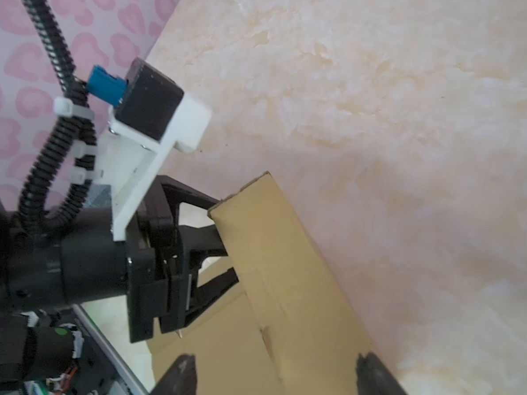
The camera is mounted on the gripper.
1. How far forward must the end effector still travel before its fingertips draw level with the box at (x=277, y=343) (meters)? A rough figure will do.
Around 0.04 meters.
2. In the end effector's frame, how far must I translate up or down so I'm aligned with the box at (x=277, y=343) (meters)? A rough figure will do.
Down: 0.04 meters.
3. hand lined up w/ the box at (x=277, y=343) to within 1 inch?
No.
